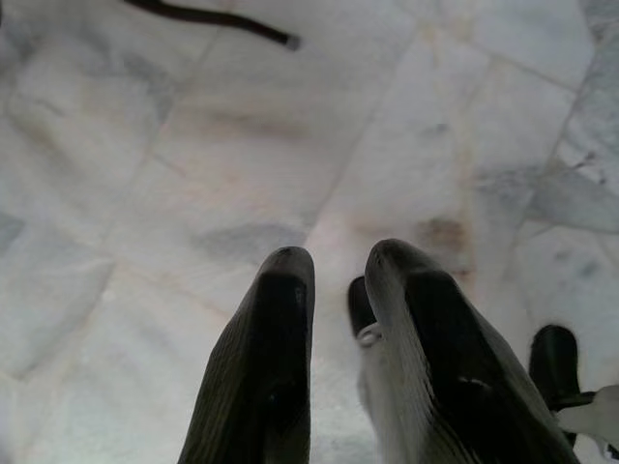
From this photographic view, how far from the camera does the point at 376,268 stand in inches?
3.80

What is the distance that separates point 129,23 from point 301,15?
0.362 meters

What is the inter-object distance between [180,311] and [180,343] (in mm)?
54

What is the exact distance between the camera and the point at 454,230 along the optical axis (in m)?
0.687

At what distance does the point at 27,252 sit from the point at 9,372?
206 millimetres

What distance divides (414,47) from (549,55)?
0.867 ft

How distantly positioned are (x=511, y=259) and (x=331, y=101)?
1.408 ft

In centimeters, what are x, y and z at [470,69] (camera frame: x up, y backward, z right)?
(30.7, -73.0, 29.6)

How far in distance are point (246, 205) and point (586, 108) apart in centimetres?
65.2

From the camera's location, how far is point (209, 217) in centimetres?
68.5

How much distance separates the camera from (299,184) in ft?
2.284

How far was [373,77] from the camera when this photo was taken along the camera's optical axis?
2.389ft

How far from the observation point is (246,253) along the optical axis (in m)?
0.678

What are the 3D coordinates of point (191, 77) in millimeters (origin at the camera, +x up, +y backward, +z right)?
(294, -740, -230)

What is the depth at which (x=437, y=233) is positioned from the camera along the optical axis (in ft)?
2.251

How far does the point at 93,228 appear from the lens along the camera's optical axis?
0.691m

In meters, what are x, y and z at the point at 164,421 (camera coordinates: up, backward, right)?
(-0.320, -0.654, -0.250)

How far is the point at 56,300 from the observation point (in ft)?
2.218
